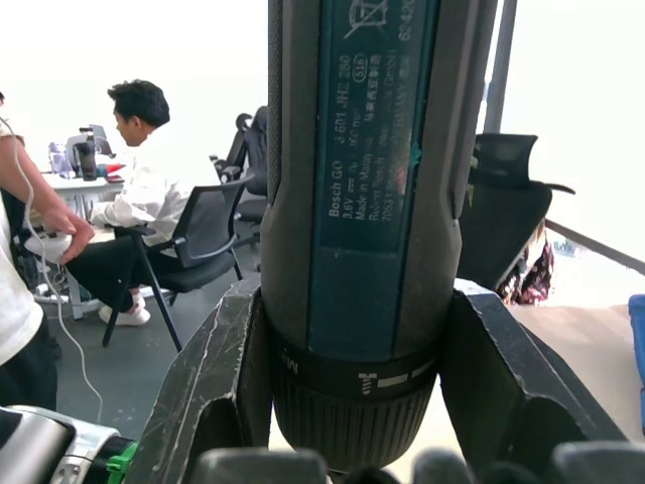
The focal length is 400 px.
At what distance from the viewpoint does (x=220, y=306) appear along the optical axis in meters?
0.075

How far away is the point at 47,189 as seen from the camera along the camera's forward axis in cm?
78.1

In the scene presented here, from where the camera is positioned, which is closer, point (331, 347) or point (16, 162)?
point (331, 347)

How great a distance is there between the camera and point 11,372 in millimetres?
737

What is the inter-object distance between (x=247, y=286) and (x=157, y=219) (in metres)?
1.538

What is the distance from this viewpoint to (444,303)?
0.072m

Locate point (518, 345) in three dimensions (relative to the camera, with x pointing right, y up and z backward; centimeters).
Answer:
(3.1, -1.7, -6.3)

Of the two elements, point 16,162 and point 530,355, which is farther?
point 16,162

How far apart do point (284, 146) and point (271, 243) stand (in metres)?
0.017

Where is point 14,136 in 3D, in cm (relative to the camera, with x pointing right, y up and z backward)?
(-59.9, 19.7, -75.2)

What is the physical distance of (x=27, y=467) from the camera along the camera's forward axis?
0.253 m

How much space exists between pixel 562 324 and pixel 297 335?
0.757 metres

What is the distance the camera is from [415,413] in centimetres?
8.3

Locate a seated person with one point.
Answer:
[141,203]

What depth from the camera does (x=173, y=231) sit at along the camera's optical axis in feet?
4.951

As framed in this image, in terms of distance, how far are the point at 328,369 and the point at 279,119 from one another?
4.5 centimetres

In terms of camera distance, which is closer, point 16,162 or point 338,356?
point 338,356

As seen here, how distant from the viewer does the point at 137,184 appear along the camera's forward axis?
143.3 cm
